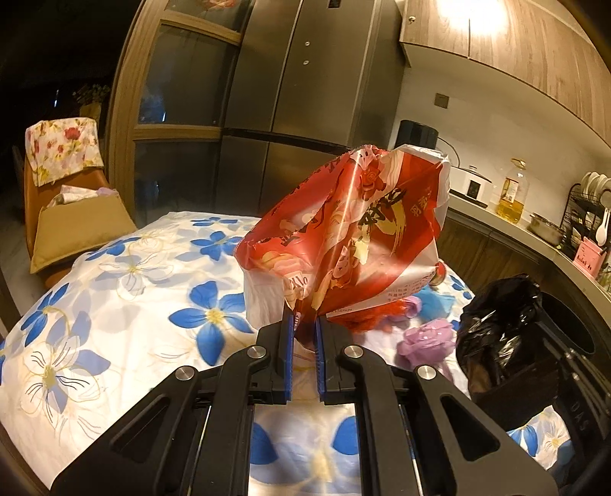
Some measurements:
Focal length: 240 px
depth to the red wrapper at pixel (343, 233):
0.114 m
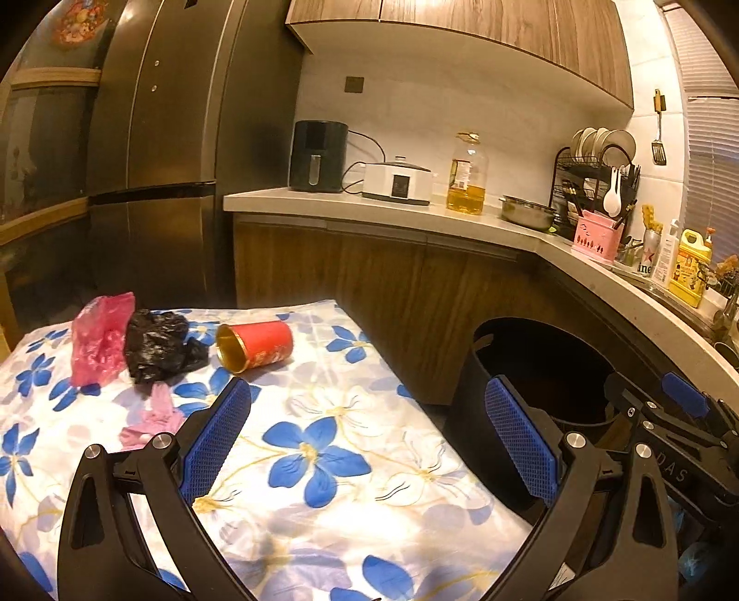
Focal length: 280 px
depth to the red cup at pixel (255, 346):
0.302 m
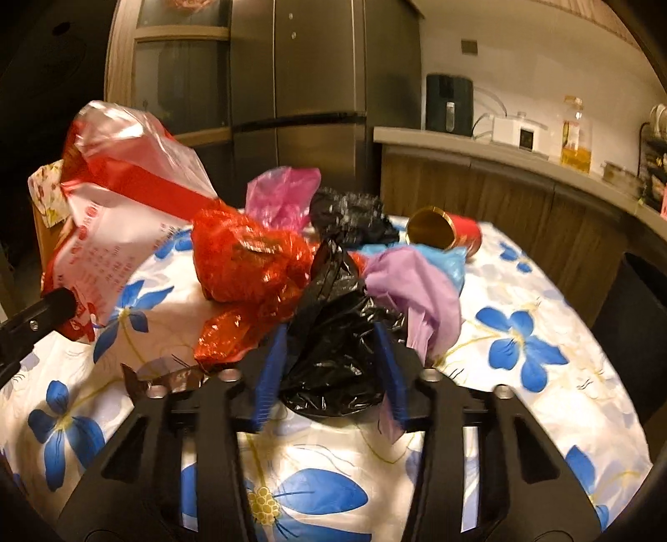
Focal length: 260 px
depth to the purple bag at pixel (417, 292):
0.134 m
